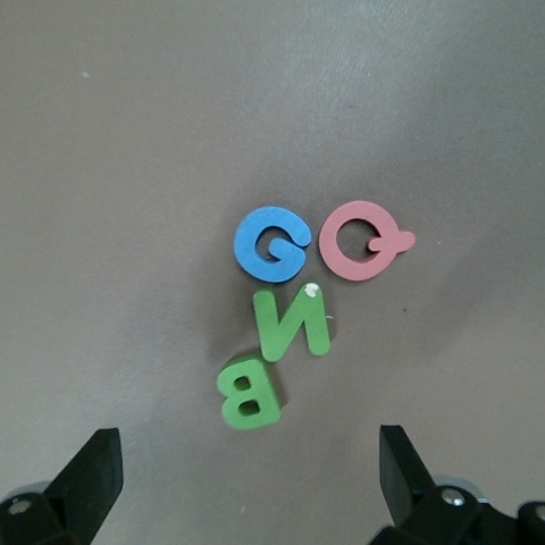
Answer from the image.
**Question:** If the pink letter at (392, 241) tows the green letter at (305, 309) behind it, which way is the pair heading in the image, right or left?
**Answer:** right

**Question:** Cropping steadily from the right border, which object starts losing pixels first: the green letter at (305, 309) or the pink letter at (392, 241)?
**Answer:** the pink letter

